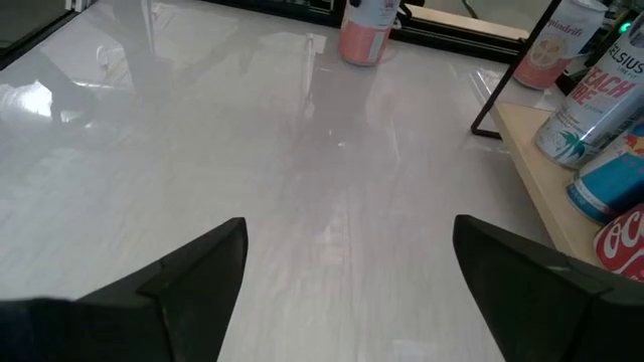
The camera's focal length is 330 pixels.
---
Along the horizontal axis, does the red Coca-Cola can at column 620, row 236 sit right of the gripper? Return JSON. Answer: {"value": true}
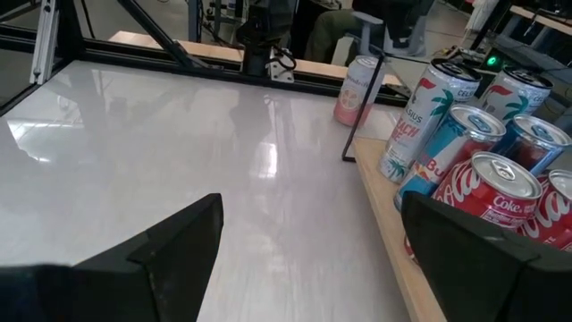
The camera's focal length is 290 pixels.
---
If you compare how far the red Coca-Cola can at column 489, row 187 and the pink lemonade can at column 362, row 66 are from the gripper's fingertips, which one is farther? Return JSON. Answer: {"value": "pink lemonade can"}
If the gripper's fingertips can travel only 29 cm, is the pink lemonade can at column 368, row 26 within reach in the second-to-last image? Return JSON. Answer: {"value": false}
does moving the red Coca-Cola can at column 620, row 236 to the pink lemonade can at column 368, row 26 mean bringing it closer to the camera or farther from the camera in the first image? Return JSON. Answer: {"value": "farther"}
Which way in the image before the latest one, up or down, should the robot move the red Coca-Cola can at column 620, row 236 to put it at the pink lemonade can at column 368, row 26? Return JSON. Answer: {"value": "up"}
